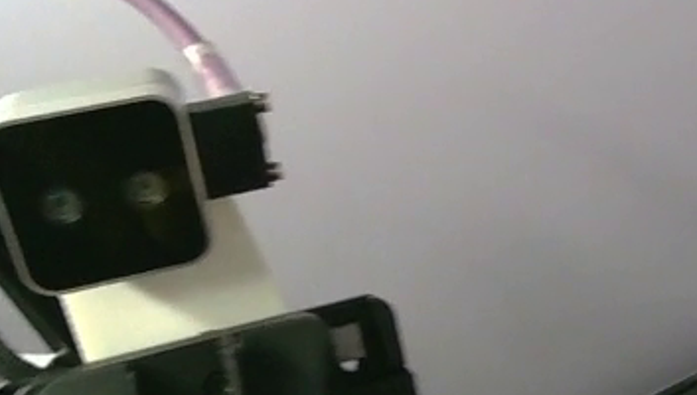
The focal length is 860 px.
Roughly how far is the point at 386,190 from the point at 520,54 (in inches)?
5.90

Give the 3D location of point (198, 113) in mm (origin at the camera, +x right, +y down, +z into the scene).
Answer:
(-33, -19, 196)

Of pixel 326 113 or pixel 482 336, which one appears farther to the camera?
pixel 482 336

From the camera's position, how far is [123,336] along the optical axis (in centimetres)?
19.7

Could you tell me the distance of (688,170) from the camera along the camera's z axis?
27.70 inches

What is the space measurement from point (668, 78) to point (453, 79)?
0.18 metres

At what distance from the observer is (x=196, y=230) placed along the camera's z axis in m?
0.20

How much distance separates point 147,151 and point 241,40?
45.9 centimetres

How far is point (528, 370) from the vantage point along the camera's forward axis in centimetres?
74.2

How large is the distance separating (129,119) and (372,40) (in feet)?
1.55

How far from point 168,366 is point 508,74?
52.3 cm

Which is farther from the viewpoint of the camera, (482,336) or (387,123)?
(482,336)

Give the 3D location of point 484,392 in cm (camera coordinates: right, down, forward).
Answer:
(12.2, 17.2, 74.3)

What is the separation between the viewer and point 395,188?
26.81 inches

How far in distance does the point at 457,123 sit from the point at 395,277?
136 millimetres

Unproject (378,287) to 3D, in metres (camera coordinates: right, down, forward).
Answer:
(0.027, 0.074, 0.703)

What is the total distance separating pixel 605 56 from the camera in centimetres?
66.6

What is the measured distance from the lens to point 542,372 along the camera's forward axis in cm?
74.4

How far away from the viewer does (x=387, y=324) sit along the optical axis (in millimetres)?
224

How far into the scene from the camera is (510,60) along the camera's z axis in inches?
25.96
